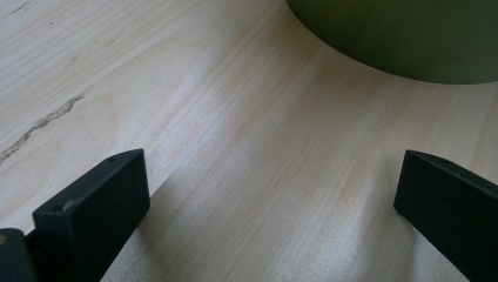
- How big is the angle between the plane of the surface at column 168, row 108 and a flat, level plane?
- 0 deg
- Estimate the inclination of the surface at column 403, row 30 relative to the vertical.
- 7 deg
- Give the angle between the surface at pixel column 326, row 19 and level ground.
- 81 deg
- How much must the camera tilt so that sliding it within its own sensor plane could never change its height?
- 26 deg
